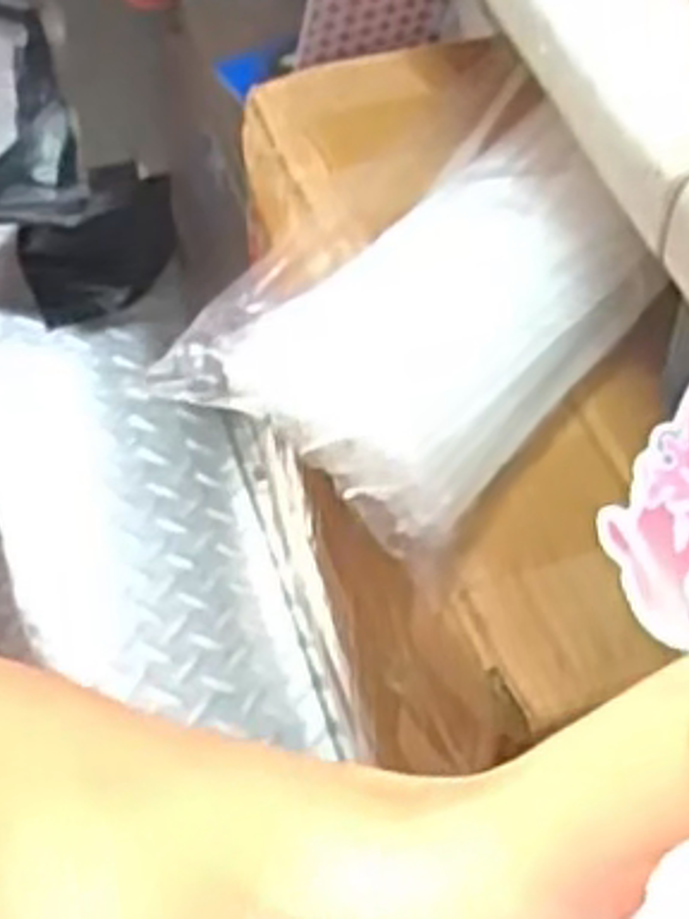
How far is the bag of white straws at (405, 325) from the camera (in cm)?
51.5
